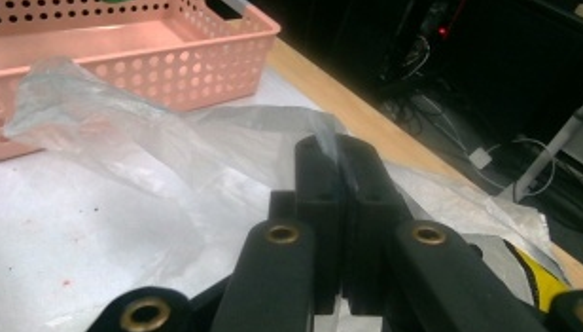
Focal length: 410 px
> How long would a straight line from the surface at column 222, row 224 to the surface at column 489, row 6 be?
173.9 centimetres
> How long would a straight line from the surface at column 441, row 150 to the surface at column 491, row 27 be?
54.6 centimetres
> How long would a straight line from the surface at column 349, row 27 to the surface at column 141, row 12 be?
114.9 centimetres
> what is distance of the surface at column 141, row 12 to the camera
It's 52.9 centimetres away.
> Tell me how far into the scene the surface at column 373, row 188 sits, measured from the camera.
8.3 centimetres or so.
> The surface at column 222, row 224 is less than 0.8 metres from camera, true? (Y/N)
Y.
